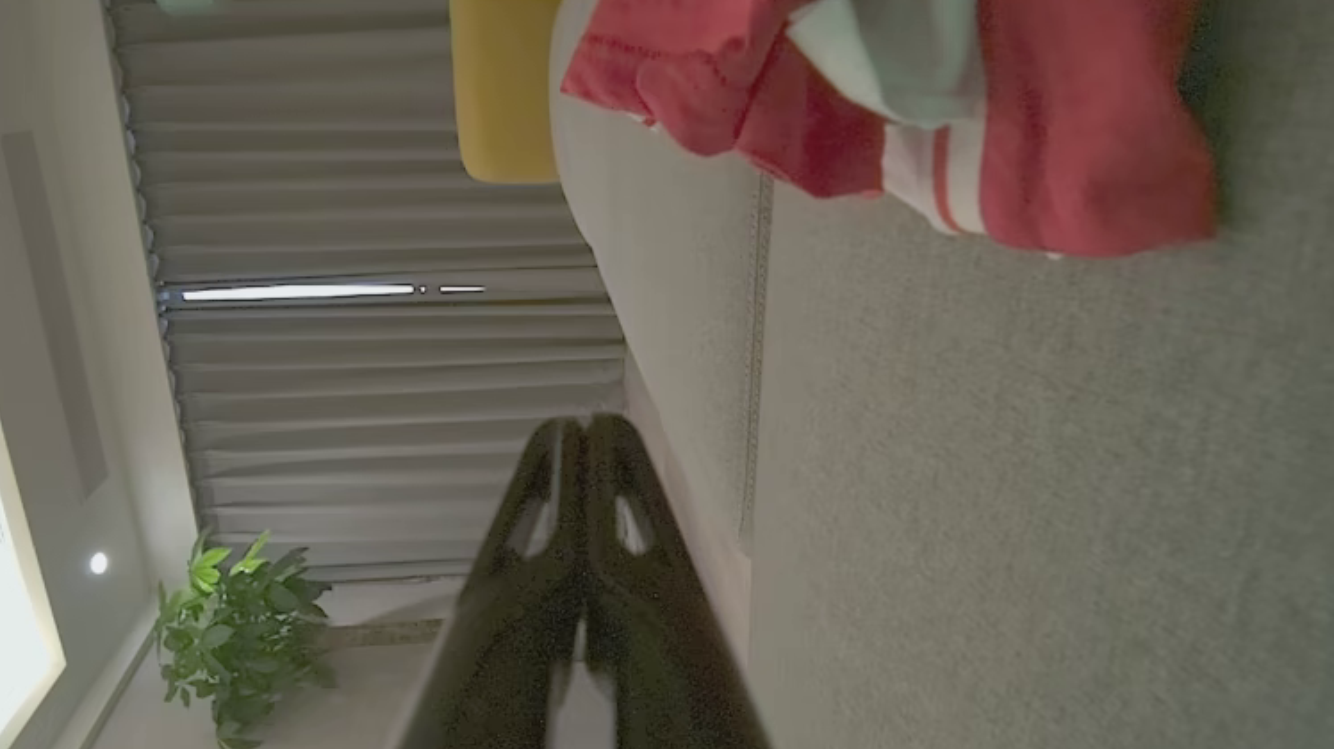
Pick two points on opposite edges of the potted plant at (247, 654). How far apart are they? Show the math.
True span ~ 71.0 cm
Endpoints: (237, 562), (257, 744)
Span in the image = sqrt((257 - 237)**2 + (744 - 562)**2) = 183 px
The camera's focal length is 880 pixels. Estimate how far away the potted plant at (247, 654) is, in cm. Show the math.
Depth = focal length * true span / span in the image = 880 * 71.0 / 183 = 341.4 cm
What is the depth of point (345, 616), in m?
4.070
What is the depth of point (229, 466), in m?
4.096
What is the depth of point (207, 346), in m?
3.889
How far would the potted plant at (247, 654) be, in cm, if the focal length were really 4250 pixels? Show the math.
Depth = focal length * true span / span in the image = 4250 * 71.0 / 183 = 1648.9 cm
